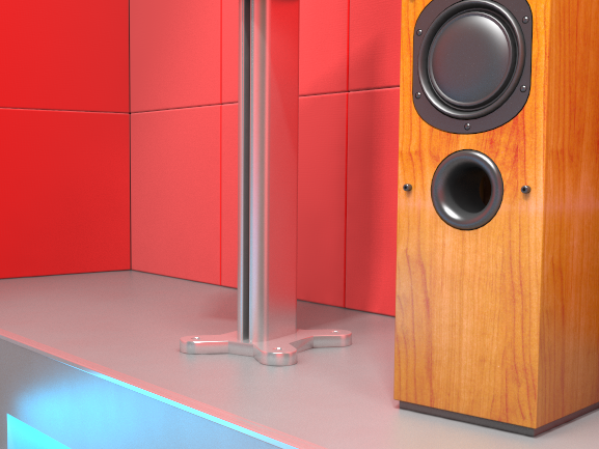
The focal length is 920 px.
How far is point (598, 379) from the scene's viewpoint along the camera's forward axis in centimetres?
126

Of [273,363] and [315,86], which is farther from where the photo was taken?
[315,86]

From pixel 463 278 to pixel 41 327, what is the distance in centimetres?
100

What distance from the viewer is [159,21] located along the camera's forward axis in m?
2.74

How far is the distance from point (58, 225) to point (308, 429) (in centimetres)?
179

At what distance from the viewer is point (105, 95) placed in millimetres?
2833

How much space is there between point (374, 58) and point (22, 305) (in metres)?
0.99

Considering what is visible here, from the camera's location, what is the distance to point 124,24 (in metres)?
2.86

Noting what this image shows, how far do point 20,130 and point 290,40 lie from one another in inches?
51.1

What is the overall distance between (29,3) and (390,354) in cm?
165

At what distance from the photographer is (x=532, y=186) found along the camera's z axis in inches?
43.9

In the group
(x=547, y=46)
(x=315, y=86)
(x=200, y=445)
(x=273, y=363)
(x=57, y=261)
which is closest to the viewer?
(x=547, y=46)

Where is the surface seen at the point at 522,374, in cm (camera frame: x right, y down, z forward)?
(27, 18, 113)

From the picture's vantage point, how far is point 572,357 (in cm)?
119

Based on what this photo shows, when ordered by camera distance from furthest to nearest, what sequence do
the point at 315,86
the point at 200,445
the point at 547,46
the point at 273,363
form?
the point at 315,86
the point at 273,363
the point at 200,445
the point at 547,46

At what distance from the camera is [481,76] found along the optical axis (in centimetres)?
115

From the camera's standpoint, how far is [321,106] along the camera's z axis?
7.21 ft

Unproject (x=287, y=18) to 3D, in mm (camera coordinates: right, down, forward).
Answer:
(-23, -361, 1625)

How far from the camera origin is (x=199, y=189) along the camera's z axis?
2602 millimetres

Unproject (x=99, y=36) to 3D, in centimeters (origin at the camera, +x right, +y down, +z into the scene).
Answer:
(-62, -58, 281)

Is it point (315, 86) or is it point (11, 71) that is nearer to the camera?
point (315, 86)

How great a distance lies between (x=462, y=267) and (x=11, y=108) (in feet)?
6.04

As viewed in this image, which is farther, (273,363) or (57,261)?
(57,261)
